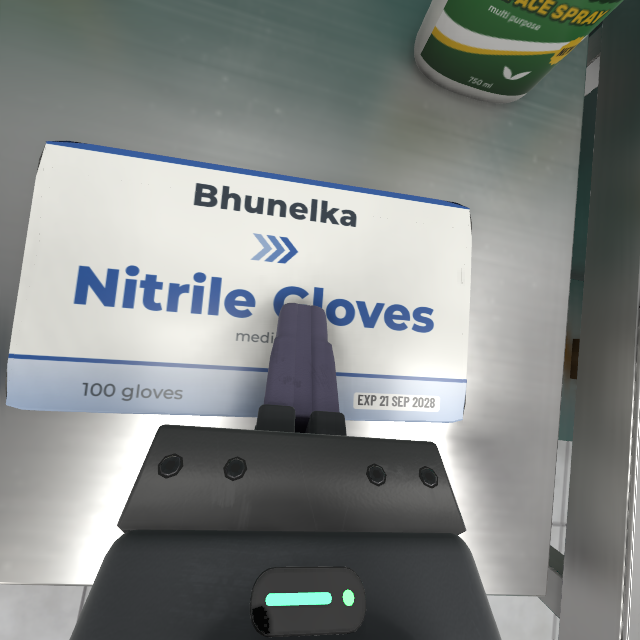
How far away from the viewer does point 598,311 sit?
0.798ft

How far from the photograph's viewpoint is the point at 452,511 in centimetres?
6.1

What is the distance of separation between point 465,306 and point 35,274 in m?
0.204

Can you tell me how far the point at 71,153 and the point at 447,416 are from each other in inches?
8.60

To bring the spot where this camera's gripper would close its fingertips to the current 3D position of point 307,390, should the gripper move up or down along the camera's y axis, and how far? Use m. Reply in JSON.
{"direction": "down", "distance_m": 0.024}

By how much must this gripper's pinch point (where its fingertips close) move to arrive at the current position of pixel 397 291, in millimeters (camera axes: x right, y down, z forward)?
(49, -14, 15)

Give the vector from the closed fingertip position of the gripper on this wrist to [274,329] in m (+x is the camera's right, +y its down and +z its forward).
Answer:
(-0.013, 0.006, 0.004)

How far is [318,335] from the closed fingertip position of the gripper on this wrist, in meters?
0.023

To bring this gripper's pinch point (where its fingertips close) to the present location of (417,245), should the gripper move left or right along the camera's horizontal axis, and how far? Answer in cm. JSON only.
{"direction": "right", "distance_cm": 6.0}

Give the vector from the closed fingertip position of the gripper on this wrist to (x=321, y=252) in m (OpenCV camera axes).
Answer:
(0.009, -0.033, 0.010)

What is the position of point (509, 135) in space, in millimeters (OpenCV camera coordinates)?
(162, -158, 239)

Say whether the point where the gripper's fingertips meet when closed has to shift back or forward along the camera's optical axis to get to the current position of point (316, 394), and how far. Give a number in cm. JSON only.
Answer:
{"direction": "back", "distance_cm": 4.1}

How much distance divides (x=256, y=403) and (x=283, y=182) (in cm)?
10.9

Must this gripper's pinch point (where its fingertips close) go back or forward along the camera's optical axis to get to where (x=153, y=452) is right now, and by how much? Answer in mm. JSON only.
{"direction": "back", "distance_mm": 72}

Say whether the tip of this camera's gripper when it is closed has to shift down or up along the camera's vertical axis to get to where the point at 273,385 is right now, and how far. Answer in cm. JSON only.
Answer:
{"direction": "down", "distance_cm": 2.2}

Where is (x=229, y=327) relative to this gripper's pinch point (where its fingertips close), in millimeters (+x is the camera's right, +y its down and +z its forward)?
(-34, 5, 1)

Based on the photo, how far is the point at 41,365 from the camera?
0.118 m

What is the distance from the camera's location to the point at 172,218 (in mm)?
130

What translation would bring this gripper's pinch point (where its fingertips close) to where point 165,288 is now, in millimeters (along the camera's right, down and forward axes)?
(-62, -13, -2)

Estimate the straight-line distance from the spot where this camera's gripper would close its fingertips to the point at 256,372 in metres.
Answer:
0.034
